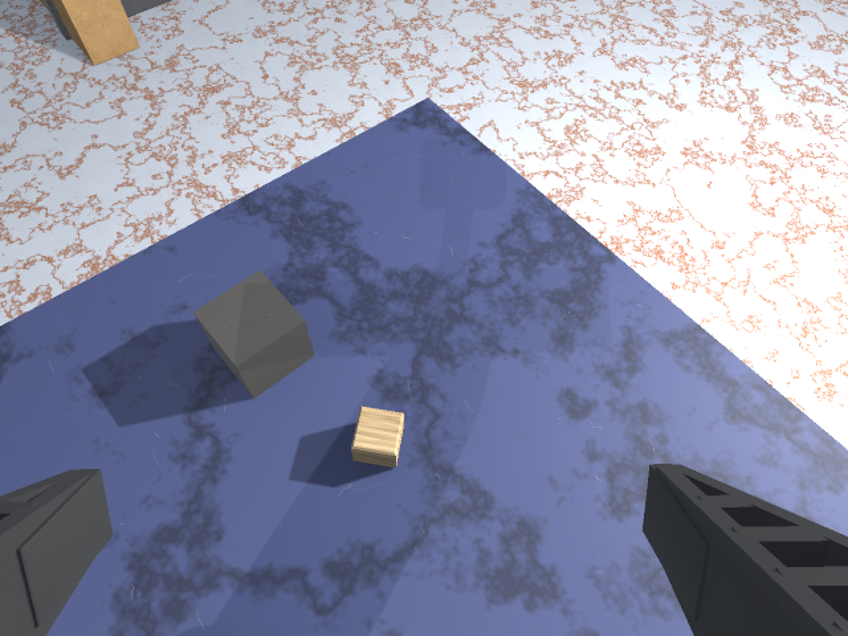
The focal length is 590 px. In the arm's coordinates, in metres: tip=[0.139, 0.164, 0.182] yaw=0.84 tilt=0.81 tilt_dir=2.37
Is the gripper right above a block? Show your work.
Block: pixel (378, 436)
Where the gripper would land if lowered vertically: (389, 604)
Error right in the picture ~ -0.009 m
Error up in the picture ~ 0.090 m
Picture right, in the arm's axes = (cos(yaw), sin(yaw)) = (cos(0.84), sin(0.84)) = (0.667, 0.745)
Picture up, in the arm's axes = (-sin(yaw), cos(yaw)) = (-0.745, 0.667)
Move = error right * picture right + error up * picture up = -0.009 * (0.667, 0.745) + 0.090 * (-0.745, 0.667) = (-0.073, 0.053) m
Goal = tip + move = (0.139, 0.164) + (-0.073, 0.053) = (0.066, 0.217) m
Distance to move = sqrt((-0.073)**2 + 0.053**2) = 0.090 m
Lined up (within 0.02 m)? 0.090 >= 0.02, so no
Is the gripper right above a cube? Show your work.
Cube: pixel (256, 333)
Where the gripper would land if lowered vertically: (389, 604)
Error right in the picture ~ -0.085 m
Error up in the picture ~ 0.149 m
Picture right, in the arm's axes = (cos(yaw), sin(yaw)) = (cos(0.84), sin(0.84)) = (0.667, 0.745)
Picture up, in the arm's axes = (-sin(yaw), cos(yaw)) = (-0.745, 0.667)
Move = error right * picture right + error up * picture up = -0.085 * (0.667, 0.745) + 0.149 * (-0.745, 0.667) = (-0.168, 0.036) m
Goal = tip + move = (0.139, 0.164) + (-0.168, 0.036) = (-0.029, 0.200) m
Distance to move = sqrt((-0.168)**2 + 0.036**2) = 0.172 m
Lined up (within 0.02 m)? 0.172 >= 0.02, so no
